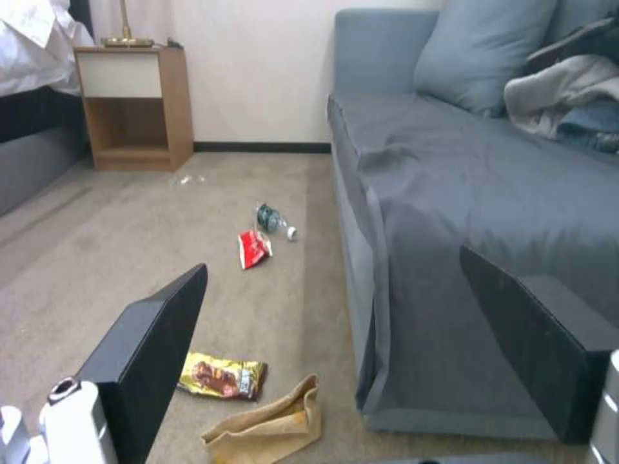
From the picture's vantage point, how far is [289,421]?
480 millimetres

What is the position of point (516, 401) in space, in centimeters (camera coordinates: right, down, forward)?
(27.1, 17.1, 41.2)

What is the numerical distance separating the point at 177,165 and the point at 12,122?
24.92 inches

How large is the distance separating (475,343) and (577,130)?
562mm

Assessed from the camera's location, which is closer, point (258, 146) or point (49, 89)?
point (49, 89)

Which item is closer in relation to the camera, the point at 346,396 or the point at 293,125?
the point at 346,396

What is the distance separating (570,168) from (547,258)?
0.270 m

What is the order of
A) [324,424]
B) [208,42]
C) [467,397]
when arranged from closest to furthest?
[467,397] < [324,424] < [208,42]

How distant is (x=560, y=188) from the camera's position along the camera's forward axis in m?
0.457

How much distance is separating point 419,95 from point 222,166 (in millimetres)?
1002

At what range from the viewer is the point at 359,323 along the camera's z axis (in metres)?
0.470

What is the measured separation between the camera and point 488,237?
14.42 inches

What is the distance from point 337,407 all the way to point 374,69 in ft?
4.395

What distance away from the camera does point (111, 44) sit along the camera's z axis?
56.79 inches

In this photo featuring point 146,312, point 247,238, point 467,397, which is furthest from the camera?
point 247,238

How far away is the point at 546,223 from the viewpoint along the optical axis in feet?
1.222

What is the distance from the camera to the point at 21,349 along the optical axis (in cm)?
66.1

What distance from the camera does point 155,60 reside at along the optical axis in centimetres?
143.2

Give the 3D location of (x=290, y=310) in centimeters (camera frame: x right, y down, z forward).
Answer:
(-4.7, 15.0, 77.4)

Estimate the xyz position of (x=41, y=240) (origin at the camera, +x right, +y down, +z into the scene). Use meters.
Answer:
(-0.883, 0.029, 1.034)

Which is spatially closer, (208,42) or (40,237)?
(40,237)

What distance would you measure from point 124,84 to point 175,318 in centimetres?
167.6

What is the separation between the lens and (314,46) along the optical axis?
172.3cm
